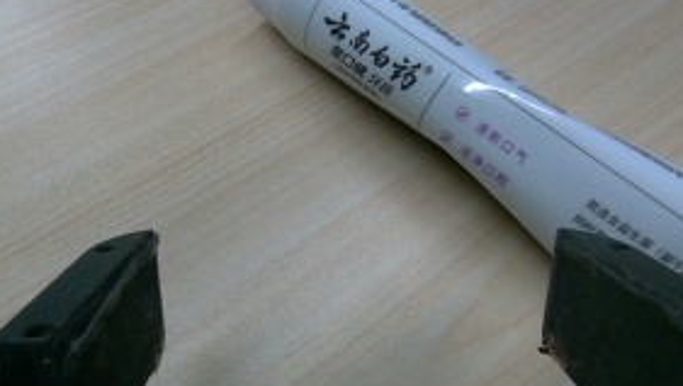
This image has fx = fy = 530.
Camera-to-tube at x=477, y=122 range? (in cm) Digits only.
13.1
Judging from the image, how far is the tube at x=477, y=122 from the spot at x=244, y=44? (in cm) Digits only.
8.4
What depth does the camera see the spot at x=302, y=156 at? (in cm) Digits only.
15.2
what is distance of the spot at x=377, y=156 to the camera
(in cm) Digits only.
15.4
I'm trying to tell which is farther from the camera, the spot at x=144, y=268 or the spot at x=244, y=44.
spot at x=244, y=44
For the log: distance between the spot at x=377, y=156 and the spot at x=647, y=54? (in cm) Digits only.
10.3
